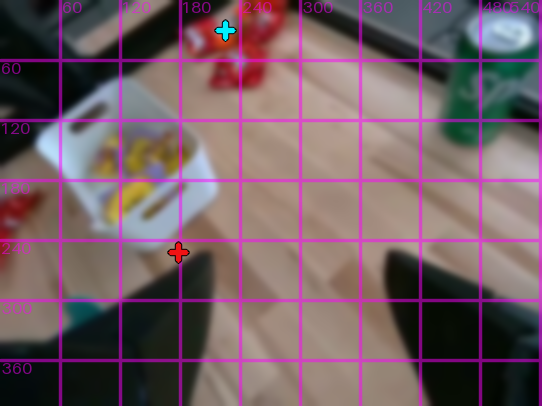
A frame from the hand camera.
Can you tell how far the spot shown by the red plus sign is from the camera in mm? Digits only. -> 410
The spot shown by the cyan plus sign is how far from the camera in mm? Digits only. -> 573
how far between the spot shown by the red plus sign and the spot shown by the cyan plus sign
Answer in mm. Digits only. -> 368
